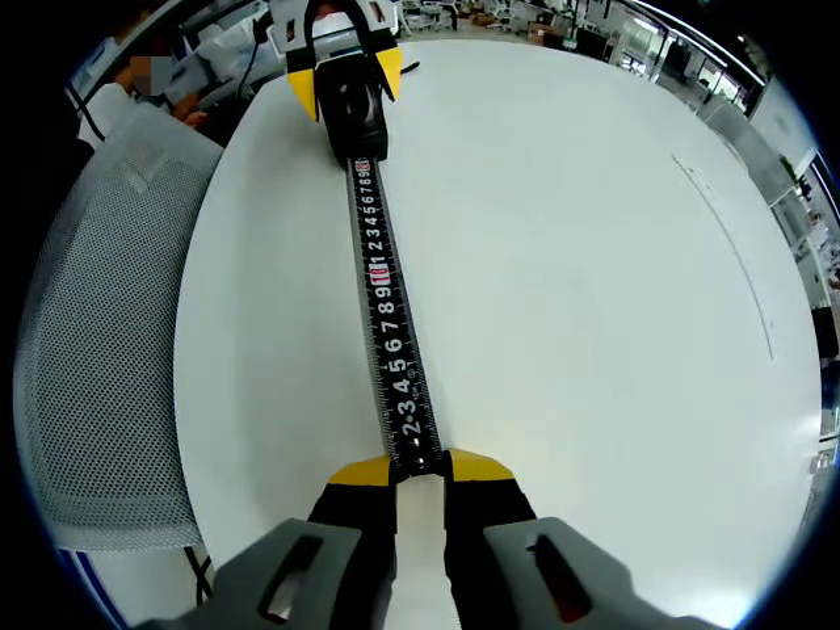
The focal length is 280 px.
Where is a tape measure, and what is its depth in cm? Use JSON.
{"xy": [403, 403], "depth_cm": 12.1}
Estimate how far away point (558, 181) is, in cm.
17.8
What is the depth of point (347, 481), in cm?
7.8
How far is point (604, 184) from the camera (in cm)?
17.9
